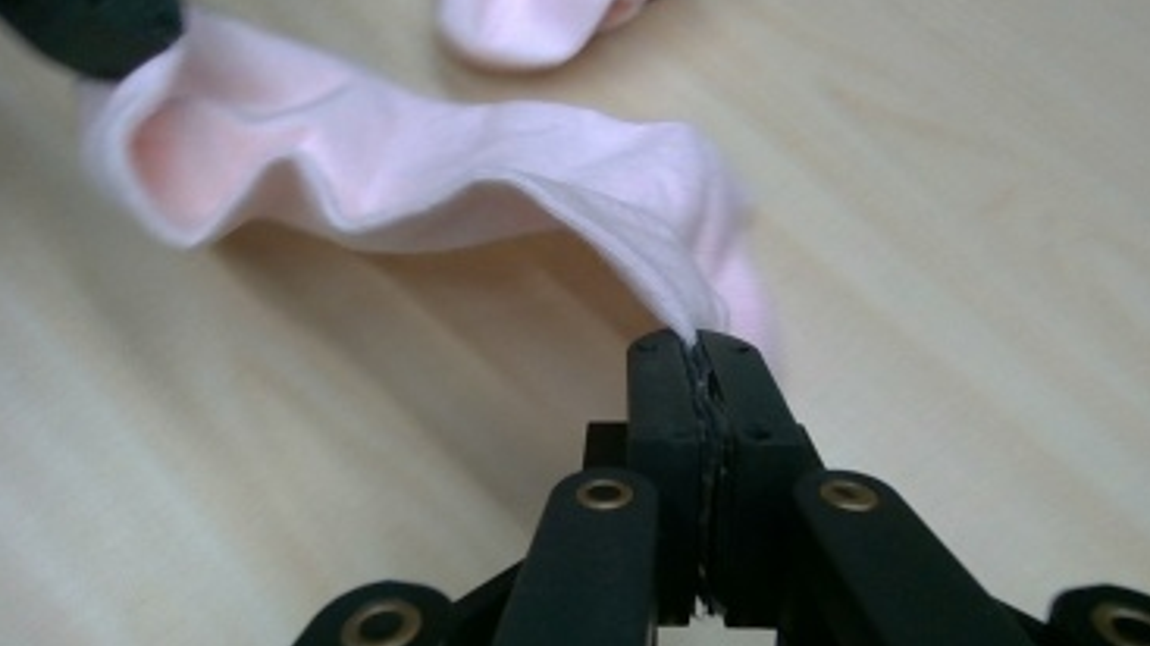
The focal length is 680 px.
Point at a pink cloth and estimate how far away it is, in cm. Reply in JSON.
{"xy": [249, 133], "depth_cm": 14.4}
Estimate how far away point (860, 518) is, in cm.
6.8
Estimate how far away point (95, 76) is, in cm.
10.2
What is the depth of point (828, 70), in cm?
21.7
